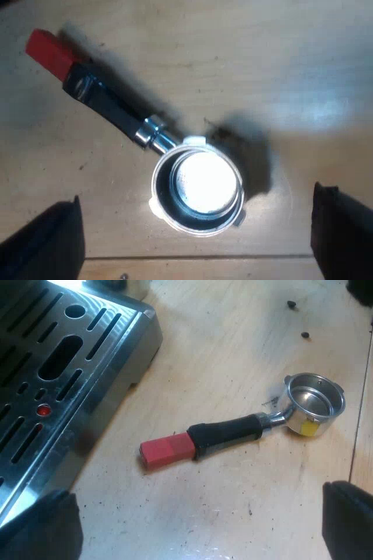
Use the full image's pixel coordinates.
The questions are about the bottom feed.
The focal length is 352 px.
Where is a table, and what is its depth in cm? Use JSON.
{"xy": [233, 350], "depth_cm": 42.4}
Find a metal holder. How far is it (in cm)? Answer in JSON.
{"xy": [233, 434], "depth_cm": 33.2}
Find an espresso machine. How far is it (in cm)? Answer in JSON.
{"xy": [64, 379], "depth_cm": 30.4}
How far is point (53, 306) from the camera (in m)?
0.349
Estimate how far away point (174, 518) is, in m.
0.309
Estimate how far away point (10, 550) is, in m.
0.079
